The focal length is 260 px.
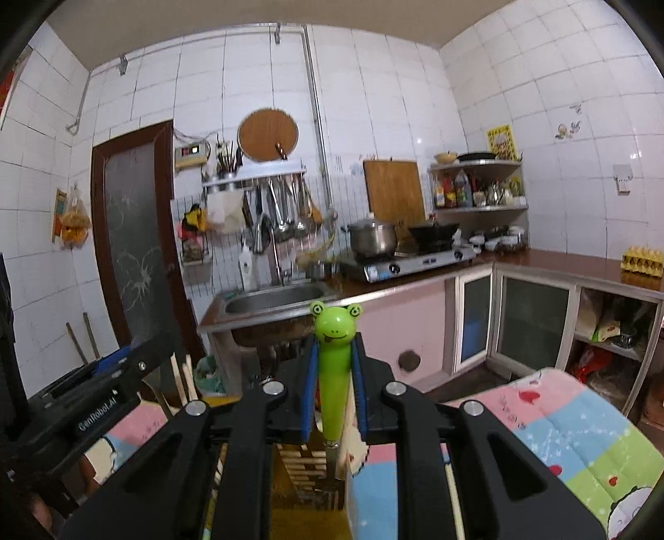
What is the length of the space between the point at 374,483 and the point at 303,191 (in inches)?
55.74

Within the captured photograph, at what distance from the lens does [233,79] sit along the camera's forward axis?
1219 mm

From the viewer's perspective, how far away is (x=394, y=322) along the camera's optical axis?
1.16 meters

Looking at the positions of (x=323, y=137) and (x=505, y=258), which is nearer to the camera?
(x=505, y=258)

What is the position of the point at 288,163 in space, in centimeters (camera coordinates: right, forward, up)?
(-26.0, 138.4, 63.9)

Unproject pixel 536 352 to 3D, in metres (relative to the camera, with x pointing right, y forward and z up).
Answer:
(1.116, 1.023, -0.441)

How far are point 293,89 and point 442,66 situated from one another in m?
1.54

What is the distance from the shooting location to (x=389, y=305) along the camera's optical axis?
113.2 cm

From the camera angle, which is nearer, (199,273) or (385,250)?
(385,250)

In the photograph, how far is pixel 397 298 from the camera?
1.14 metres

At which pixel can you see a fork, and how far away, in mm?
[333,362], 111 mm

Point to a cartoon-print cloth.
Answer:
(581, 432)

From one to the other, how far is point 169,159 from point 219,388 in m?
1.31

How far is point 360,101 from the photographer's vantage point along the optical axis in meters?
1.50

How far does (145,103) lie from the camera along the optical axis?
1054 mm

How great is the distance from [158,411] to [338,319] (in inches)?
19.04

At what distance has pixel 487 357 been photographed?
137.0 cm

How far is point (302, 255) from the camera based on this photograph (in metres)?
1.47
